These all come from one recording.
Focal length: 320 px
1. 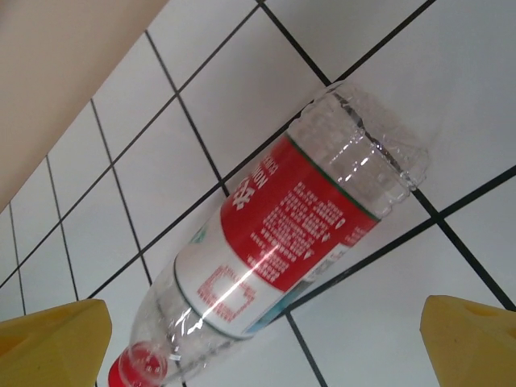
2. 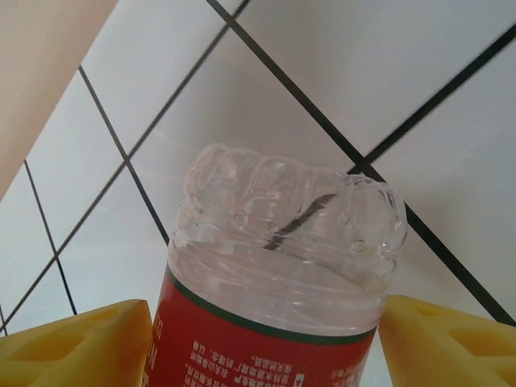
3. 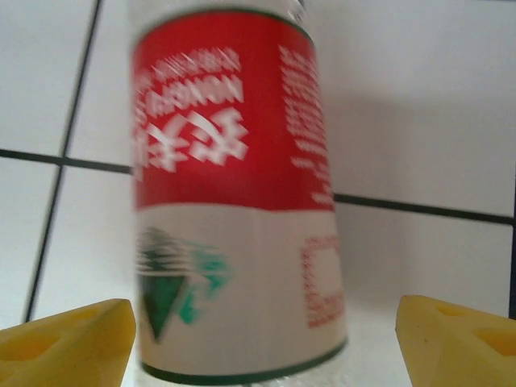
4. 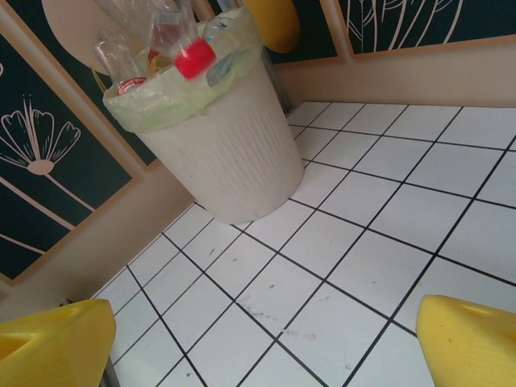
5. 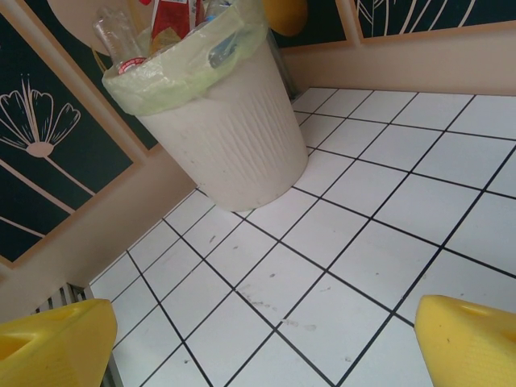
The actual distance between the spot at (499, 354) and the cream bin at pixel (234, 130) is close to 0.44 m.
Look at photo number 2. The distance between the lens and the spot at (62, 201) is 0.23 m.
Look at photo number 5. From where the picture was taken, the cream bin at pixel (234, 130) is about 0.47 m away.
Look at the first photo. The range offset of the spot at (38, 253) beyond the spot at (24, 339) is 0.29 m.
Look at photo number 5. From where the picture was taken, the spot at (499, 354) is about 0.06 m away.
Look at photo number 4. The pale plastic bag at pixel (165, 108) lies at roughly 0.43 m from the camera.
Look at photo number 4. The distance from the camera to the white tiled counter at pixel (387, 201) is 0.48 m.
